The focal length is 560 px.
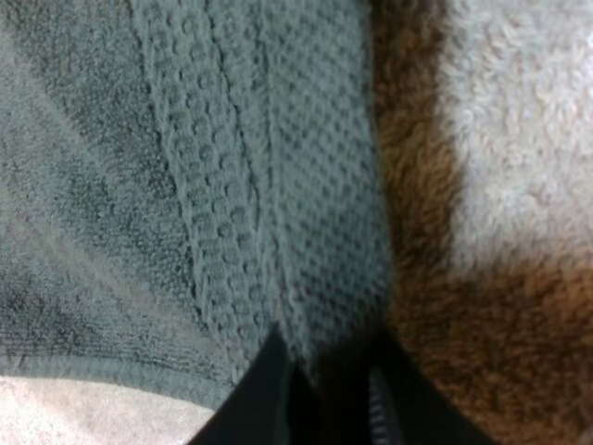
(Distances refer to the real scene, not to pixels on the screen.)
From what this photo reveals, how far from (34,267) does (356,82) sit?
169 mm

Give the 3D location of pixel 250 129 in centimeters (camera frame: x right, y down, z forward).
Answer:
(-1.2, -2.4, 13.1)

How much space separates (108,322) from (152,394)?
30mm

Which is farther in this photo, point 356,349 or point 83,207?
point 83,207

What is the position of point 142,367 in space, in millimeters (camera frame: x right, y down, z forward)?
(-57, 48, 201)

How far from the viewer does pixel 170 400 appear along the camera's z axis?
0.195m

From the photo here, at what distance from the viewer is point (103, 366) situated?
0.216 m

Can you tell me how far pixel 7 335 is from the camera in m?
0.241

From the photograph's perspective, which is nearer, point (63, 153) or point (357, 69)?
point (357, 69)

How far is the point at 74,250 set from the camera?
0.647 feet

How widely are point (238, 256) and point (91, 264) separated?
0.242ft

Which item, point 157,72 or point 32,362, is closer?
point 157,72

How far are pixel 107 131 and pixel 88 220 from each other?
35 mm

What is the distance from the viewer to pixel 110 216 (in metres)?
0.179

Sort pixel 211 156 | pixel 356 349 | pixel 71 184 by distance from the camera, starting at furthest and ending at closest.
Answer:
pixel 71 184, pixel 211 156, pixel 356 349

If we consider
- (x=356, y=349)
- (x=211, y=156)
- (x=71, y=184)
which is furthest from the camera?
(x=71, y=184)

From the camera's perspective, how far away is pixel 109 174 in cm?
17.3

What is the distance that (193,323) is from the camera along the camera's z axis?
0.558 ft

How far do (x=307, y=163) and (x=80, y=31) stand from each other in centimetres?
9.6

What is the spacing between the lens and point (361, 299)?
9.8 cm

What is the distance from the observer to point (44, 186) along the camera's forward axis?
0.198 m

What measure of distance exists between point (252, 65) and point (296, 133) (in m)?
0.030

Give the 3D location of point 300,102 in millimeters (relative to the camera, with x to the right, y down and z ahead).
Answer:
(0, -24, 104)
